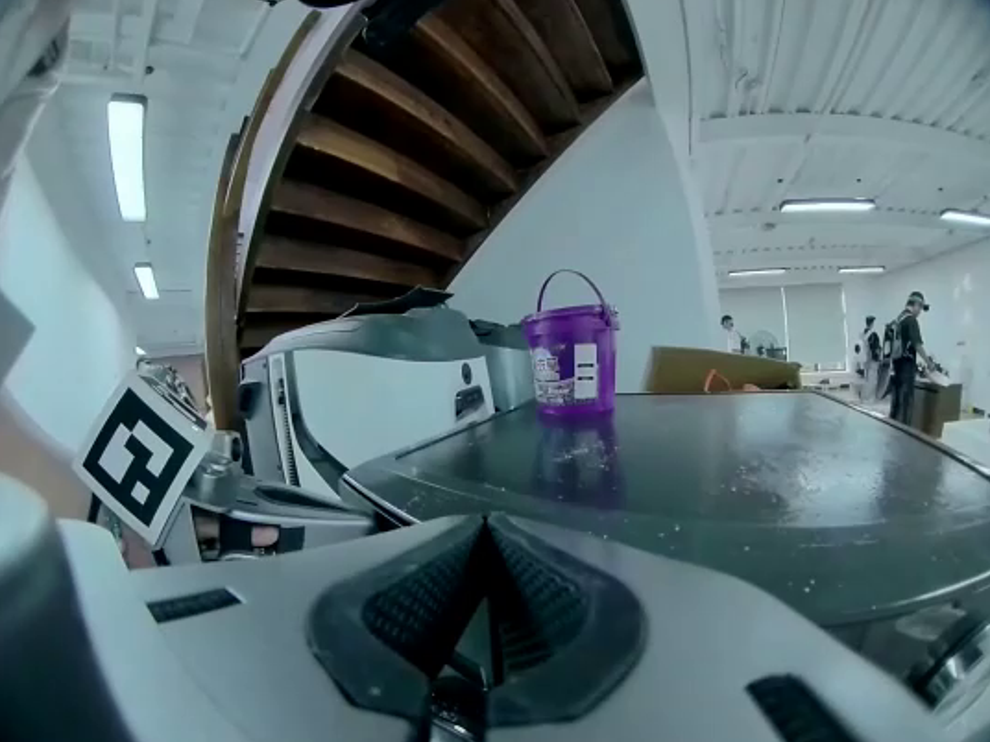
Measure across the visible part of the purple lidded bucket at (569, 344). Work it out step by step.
True size ≈ 14.1 cm
Edge pixels: (529, 347), (615, 347)
Size in pixels = 615 − 529 = 86 px
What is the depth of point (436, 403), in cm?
56.6
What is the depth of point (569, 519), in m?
0.16
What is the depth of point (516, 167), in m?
1.45
